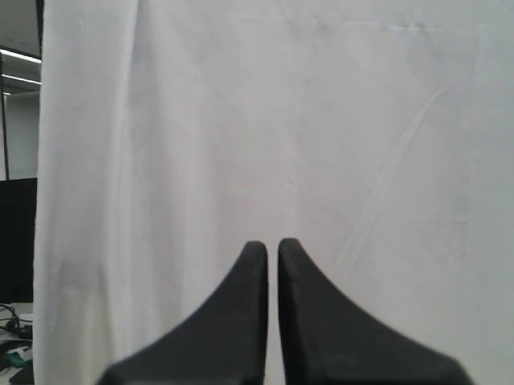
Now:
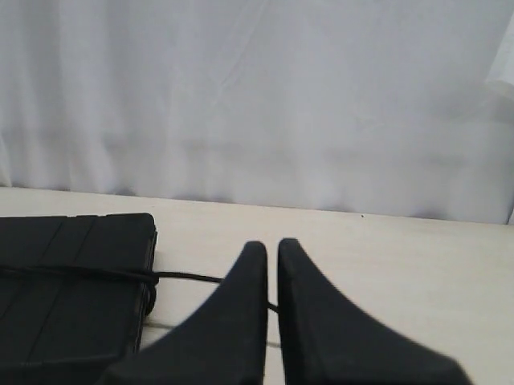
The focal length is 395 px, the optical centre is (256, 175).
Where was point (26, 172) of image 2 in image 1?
out of view
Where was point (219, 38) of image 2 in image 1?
hidden
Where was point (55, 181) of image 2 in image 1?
out of view
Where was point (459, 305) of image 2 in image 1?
out of view
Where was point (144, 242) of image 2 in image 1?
out of view
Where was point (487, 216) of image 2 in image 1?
out of view
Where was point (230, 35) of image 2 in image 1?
hidden
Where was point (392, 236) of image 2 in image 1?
out of view
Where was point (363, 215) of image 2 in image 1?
out of view
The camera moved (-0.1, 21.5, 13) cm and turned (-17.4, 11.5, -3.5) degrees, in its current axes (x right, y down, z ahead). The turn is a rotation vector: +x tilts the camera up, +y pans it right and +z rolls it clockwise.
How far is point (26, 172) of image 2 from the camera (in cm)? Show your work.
In image 1: out of view, so can't triangulate
Depth ≈ 77.0 cm
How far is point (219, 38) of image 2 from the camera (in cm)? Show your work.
In image 1: hidden, so can't triangulate
Depth ≈ 64.3 cm
